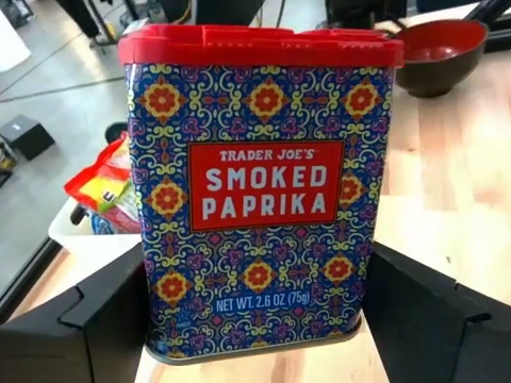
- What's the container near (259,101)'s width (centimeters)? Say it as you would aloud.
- six centimetres
